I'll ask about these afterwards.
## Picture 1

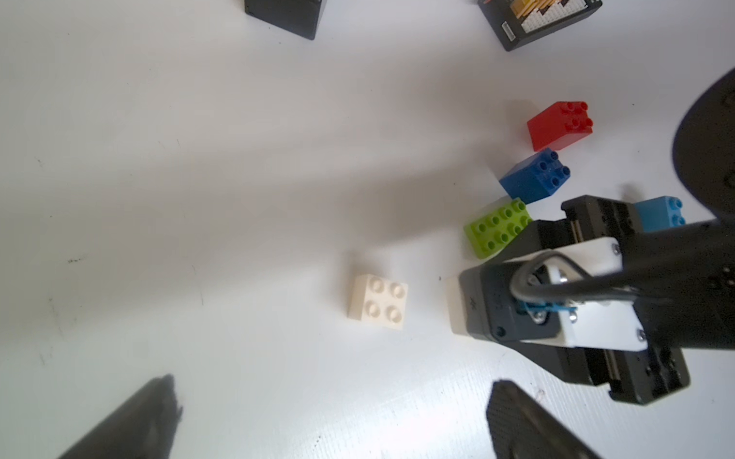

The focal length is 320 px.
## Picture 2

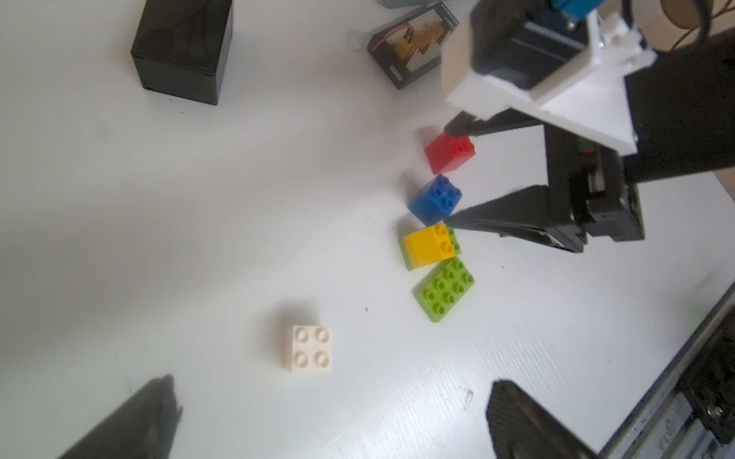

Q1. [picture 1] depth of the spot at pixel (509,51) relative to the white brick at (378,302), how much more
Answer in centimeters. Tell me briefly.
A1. Estimated 13.3 centimetres.

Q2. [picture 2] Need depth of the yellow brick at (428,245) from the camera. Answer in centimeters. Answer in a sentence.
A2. The depth is 31.6 centimetres.

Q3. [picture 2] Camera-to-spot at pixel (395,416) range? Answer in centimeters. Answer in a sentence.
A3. It's roughly 29.3 centimetres from the lens.

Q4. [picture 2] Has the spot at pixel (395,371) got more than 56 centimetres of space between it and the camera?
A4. no

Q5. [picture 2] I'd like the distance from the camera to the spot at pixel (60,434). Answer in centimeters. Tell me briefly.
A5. Close to 20.2 centimetres.

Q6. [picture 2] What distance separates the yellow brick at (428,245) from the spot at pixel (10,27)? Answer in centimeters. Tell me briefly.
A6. About 42.2 centimetres, straight-line.

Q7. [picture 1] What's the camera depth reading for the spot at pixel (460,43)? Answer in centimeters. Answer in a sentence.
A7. It's about 34.8 centimetres away.

